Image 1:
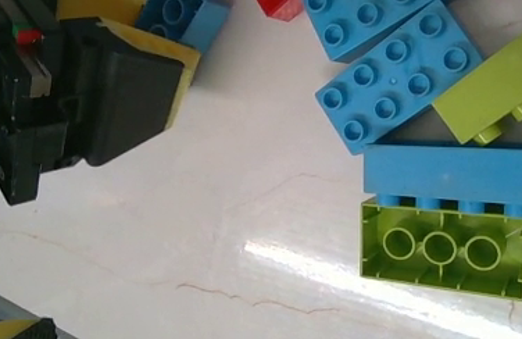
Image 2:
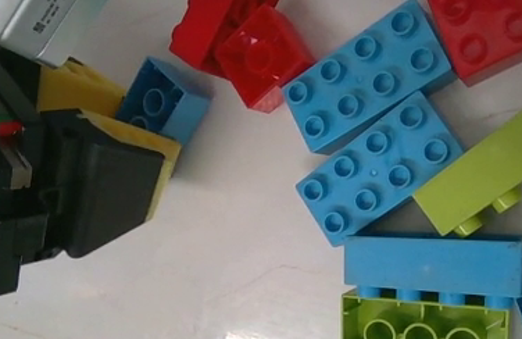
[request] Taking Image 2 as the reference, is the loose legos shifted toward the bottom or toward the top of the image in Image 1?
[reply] toward the top
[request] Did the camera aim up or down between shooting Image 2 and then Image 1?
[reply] down
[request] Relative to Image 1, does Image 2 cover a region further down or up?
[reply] up
